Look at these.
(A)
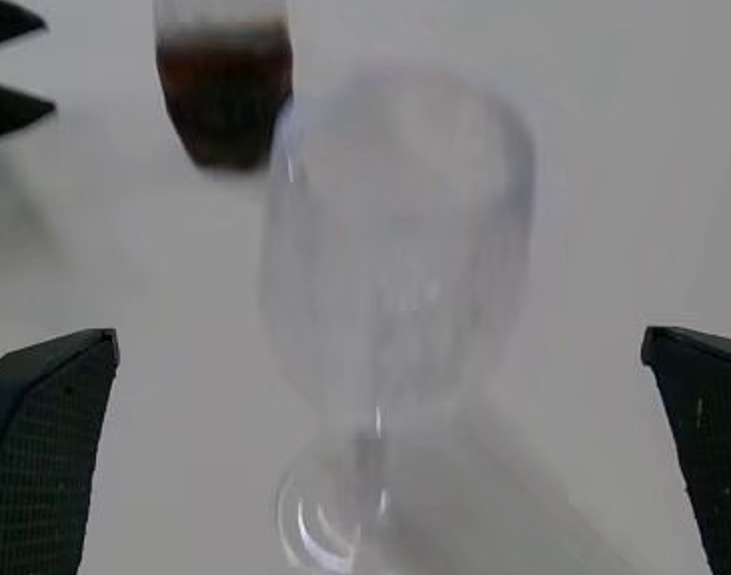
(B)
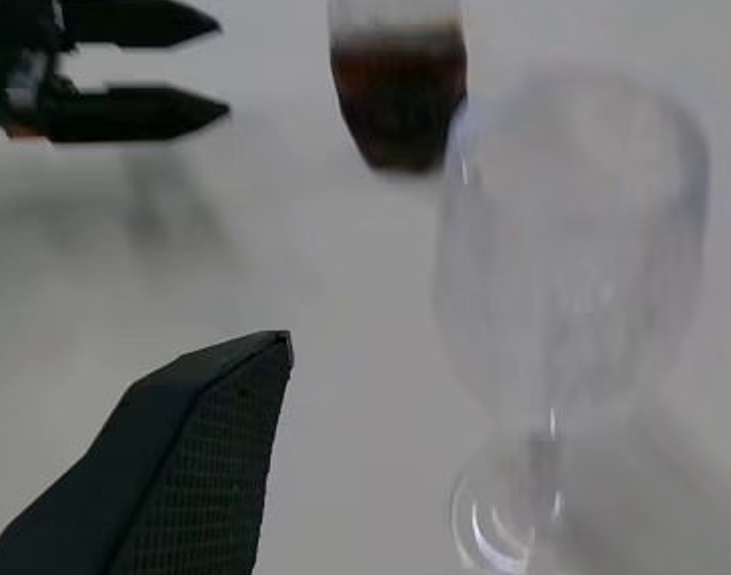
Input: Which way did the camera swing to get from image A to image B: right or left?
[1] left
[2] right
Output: [1] left
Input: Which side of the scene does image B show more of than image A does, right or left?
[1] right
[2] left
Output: [2] left
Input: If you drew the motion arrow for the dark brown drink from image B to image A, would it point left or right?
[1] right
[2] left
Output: [2] left
